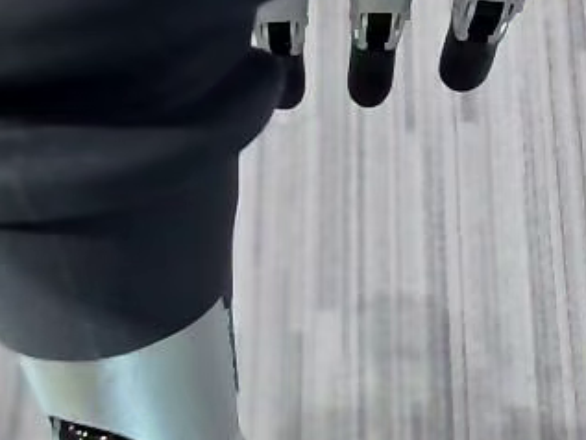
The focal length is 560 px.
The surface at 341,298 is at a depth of 28 inches.
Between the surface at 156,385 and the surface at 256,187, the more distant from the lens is the surface at 256,187.
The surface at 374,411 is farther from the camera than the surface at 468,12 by 21 inches.
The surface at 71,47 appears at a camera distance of 2 inches.
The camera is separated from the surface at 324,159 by 30 inches.
